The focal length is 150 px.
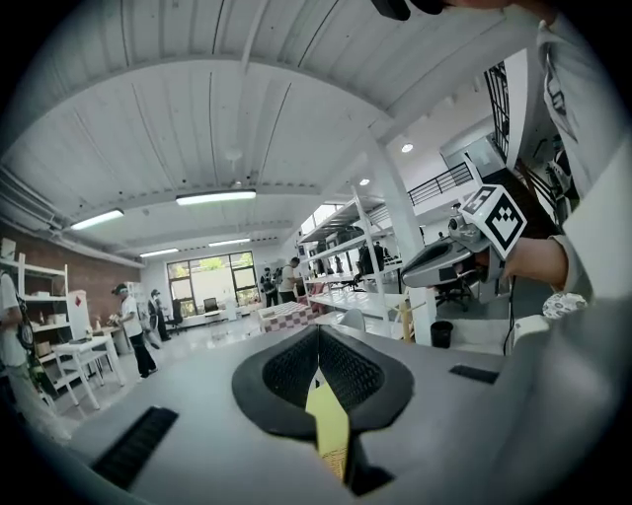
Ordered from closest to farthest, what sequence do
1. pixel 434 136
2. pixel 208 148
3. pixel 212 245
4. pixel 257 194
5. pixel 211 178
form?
1. pixel 208 148
2. pixel 211 178
3. pixel 257 194
4. pixel 212 245
5. pixel 434 136

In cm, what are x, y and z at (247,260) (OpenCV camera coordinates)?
(-259.6, 36.8, 527.9)

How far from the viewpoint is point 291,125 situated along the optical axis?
4.849ft

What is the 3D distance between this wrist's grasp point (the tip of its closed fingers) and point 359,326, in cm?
117.4

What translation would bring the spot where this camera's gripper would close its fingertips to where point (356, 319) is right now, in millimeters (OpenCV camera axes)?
(329, 517, 1049)

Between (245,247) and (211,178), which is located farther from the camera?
(245,247)

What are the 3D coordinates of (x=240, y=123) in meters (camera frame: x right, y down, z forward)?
(-0.849, -1.424, 1.248)

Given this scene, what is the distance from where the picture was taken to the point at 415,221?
5.164 ft

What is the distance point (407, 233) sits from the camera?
152.3 cm

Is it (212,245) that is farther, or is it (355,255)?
(355,255)

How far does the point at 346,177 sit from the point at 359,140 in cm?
70.7

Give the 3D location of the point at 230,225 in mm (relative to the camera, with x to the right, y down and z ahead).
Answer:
(-2411, -724, 3806)

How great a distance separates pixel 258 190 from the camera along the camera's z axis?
247.8 cm

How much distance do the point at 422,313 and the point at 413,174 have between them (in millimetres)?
7743

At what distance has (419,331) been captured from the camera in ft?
4.791

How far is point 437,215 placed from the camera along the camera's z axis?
6808 millimetres

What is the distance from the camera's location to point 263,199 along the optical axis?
3.052 metres

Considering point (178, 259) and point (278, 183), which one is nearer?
point (278, 183)

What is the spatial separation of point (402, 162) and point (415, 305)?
25.226 feet

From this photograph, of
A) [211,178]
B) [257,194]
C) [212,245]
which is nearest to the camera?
[211,178]

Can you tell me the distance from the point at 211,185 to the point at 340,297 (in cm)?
293.9

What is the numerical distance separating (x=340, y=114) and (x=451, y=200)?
684.0 cm

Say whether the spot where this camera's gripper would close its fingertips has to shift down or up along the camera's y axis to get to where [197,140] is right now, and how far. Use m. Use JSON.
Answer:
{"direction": "up", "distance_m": 1.355}

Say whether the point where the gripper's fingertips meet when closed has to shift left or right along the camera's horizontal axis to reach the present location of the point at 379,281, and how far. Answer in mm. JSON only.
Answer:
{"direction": "right", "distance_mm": 635}

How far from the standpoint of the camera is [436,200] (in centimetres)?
566.8

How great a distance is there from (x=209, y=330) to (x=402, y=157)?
1053.6cm

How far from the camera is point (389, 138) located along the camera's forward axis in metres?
1.627
